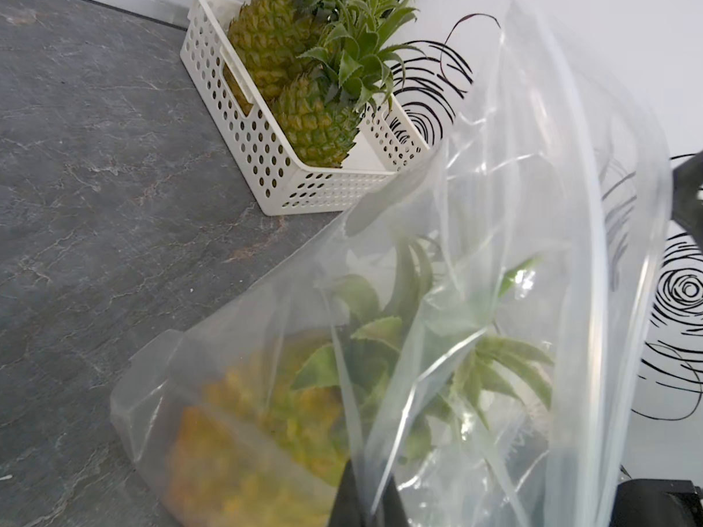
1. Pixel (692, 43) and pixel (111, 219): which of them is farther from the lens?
pixel (692, 43)
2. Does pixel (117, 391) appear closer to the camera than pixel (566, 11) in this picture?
yes
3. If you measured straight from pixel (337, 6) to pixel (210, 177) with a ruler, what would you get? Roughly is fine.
8 inches
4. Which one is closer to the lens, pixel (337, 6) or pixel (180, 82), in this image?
pixel (337, 6)
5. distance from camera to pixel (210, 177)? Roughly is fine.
16 inches
